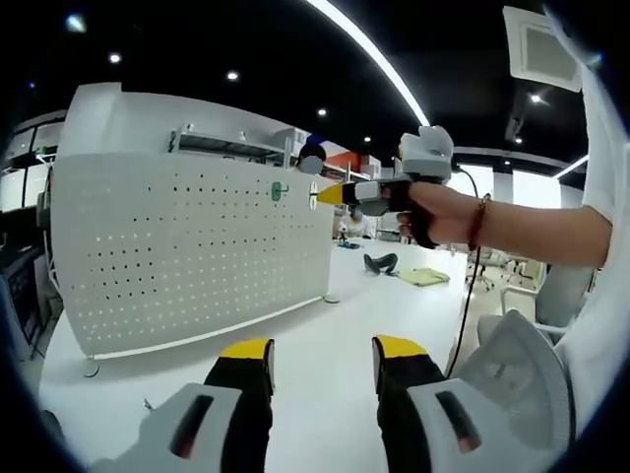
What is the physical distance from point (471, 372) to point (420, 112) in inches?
132.14

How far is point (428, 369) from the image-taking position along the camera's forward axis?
2.62 inches

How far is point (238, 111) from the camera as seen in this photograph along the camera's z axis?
2586mm

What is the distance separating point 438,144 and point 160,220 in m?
0.44

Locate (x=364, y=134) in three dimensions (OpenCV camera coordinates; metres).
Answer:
(1.070, -2.557, 4.446)

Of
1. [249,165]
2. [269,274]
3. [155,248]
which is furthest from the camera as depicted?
[269,274]

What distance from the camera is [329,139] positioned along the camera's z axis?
443.1 cm

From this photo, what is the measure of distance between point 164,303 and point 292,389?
28.0 centimetres

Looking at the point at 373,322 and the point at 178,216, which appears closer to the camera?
the point at 178,216

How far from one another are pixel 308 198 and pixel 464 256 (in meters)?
1.58

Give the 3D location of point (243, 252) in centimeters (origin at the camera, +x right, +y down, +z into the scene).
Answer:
(-16.4, 2.4, 42.8)

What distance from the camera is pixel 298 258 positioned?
555mm

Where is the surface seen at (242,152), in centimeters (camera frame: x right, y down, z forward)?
(-109.4, -126.0, 261.3)

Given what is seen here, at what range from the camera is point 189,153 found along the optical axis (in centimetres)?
213.7

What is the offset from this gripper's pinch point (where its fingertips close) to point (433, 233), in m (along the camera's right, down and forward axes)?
(0.140, -0.061, 0.101)

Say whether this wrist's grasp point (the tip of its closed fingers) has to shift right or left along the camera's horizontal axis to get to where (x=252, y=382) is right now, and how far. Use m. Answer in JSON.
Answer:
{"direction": "left", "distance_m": 0.025}

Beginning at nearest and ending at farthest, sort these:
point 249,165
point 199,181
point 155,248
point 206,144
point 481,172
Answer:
1. point 155,248
2. point 199,181
3. point 249,165
4. point 206,144
5. point 481,172

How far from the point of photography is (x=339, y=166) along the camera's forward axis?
4.62m

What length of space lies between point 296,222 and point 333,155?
4.49m

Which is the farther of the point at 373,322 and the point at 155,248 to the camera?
the point at 373,322

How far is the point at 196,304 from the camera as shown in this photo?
1.163 feet

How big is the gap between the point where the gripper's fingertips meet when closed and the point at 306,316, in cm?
43.3

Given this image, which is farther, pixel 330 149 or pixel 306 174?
pixel 330 149

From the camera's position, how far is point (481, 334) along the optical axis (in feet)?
2.37

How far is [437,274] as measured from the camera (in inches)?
34.50

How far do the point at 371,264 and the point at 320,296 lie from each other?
0.37 m

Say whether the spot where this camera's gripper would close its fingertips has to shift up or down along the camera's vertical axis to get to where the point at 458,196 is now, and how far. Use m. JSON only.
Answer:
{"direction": "up", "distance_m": 0.100}
